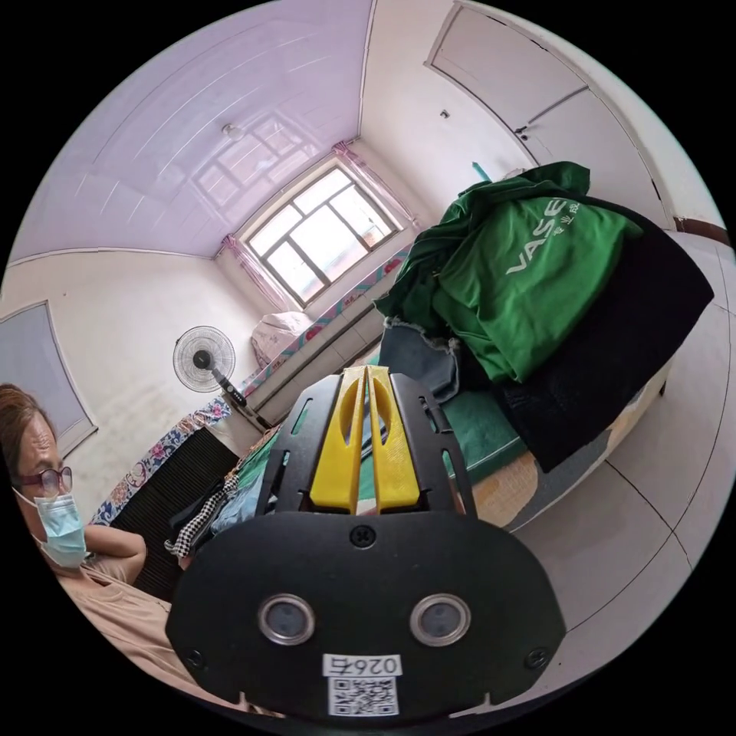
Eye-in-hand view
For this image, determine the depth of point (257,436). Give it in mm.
2005 mm
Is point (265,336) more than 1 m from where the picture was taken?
yes
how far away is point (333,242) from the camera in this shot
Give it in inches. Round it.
138 in
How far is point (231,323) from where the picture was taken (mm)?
2823 mm
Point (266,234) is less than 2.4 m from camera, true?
no
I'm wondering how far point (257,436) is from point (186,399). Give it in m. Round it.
0.80 m
